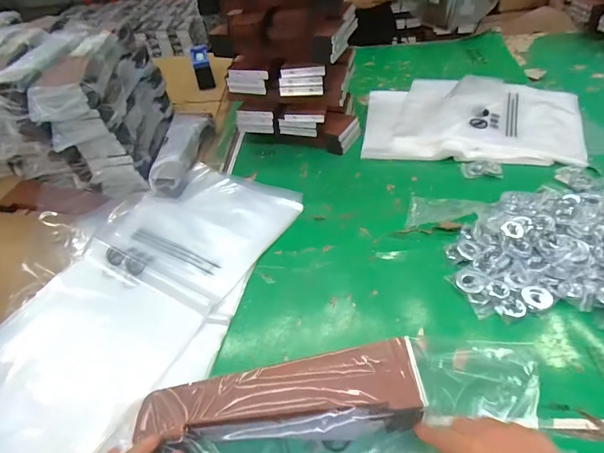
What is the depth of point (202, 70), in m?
1.020
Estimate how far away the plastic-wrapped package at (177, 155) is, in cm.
79.7
